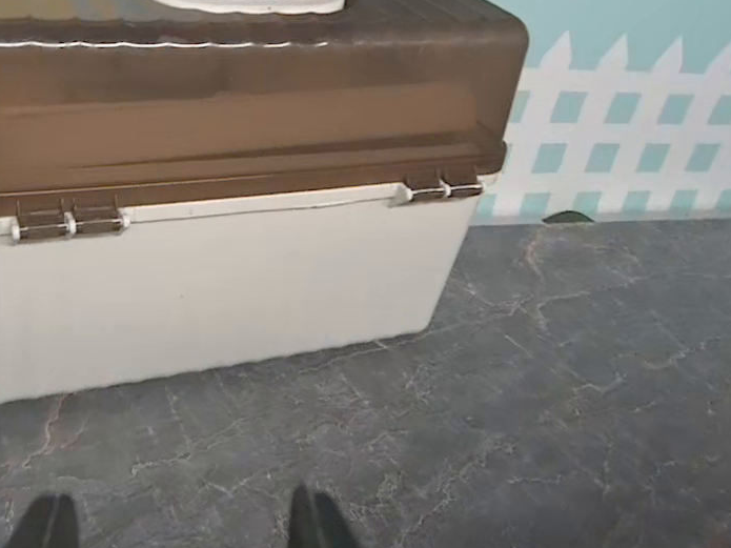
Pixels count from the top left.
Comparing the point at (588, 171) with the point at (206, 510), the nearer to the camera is the point at (206, 510).
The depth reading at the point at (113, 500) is 367 mm.
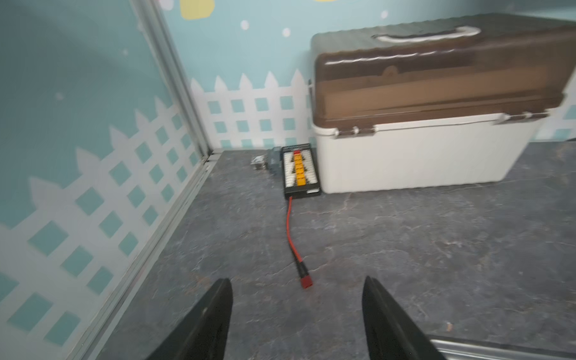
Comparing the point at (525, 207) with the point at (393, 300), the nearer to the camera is the point at (393, 300).
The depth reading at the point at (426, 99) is 275 mm.
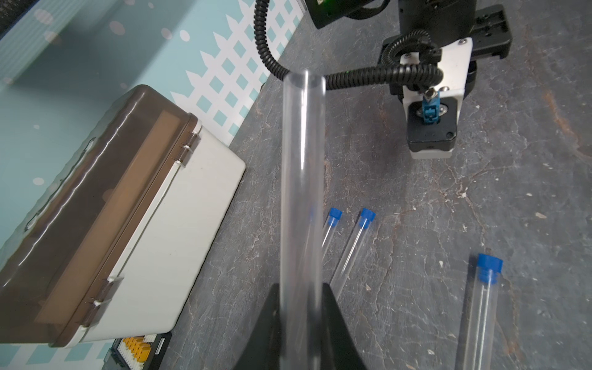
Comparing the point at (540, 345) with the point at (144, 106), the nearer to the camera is the point at (540, 345).
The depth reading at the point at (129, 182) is 290 mm.
